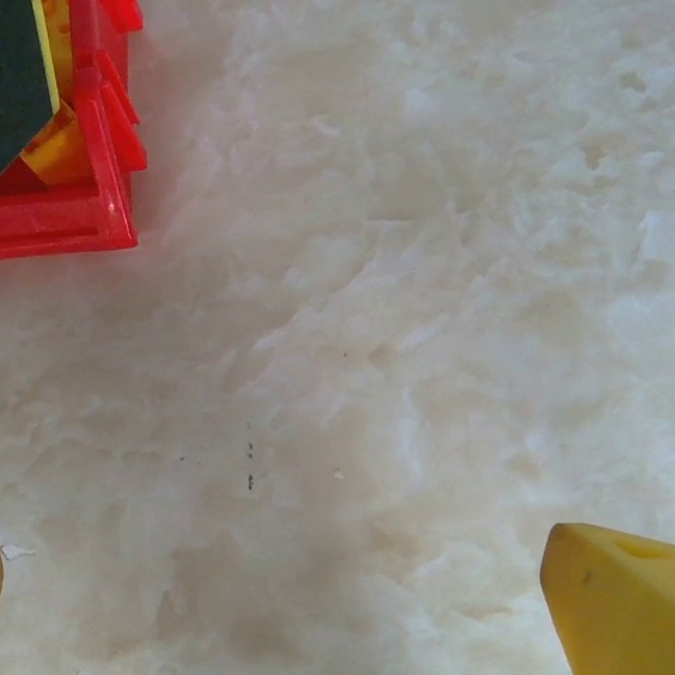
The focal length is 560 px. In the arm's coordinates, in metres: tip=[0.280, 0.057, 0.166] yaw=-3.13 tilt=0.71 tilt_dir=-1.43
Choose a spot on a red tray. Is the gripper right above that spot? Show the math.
Red tray: at (10, 217)
Spot straight below the gripper: (308, 512)
Error right in the image ≈ -0.129 m
Error up in the image ≈ 0.127 m
Image right, in the arm's axes = (cos(yaw), sin(yaw)) = (cos(-3.13), sin(-3.13)) = (-1.000, -0.012)
Image up, in the arm's axes = (-sin(yaw), cos(yaw)) = (0.012, -1.000)
Move = error right * image right + error up * image up = -0.129 * (-1.000, -0.012) + 0.127 * (0.012, -1.000) = (0.131, -0.125) m
New position = tip + move = (0.280, 0.057) + (0.131, -0.125) = (0.411, -0.068) m
Length of the move = sqrt(0.131^2 + (-0.125)^2) = 0.181 m
Lined up (within 0.02 m)? 0.181 >= 0.02, so no
